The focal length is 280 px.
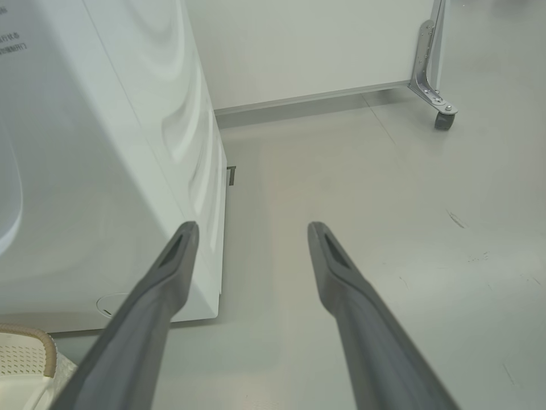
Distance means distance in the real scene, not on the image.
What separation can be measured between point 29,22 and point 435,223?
623 millimetres

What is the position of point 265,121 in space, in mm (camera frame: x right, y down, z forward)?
(-30, -284, 975)

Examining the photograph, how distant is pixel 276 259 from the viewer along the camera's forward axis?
535 mm

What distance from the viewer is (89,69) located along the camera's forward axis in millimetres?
185

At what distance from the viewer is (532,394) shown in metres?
0.34

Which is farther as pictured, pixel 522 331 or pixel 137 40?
pixel 522 331

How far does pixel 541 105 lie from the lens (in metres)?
0.83

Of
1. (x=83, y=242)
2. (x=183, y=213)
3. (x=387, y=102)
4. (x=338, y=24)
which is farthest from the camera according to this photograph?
(x=387, y=102)

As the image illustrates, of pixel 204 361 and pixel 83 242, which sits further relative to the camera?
pixel 204 361

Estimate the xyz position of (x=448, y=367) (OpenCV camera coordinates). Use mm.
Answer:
(233, 215, 373)

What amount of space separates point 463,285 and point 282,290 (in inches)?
11.22

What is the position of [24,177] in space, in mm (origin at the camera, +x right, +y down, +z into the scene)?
(-210, -24, 213)

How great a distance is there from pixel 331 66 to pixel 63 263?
79.3cm

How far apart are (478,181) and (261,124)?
617mm

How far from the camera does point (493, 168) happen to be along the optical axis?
656 millimetres

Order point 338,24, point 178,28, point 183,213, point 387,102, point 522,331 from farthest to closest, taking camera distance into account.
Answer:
point 387,102
point 338,24
point 178,28
point 522,331
point 183,213

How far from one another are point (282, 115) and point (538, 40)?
1090 mm

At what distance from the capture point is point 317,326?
0.43 m

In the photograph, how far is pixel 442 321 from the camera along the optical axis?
0.42 meters

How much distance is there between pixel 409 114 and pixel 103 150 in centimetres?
87.5

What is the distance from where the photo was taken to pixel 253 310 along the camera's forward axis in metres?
0.46

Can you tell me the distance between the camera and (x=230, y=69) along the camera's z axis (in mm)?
780

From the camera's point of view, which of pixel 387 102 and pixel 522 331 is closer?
pixel 522 331
